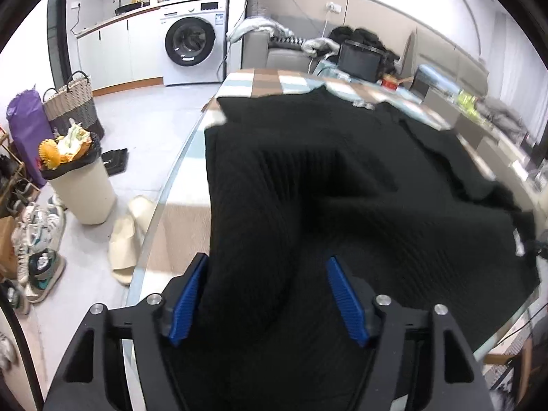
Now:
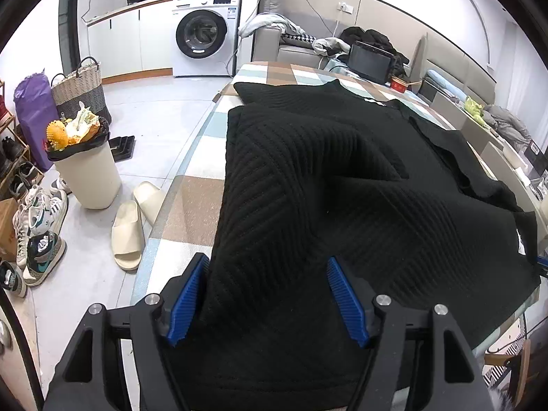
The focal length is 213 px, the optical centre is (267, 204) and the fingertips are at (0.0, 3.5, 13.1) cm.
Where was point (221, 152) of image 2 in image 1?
[203, 174]
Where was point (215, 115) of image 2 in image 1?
[196, 134]
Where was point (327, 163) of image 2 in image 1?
[305, 184]
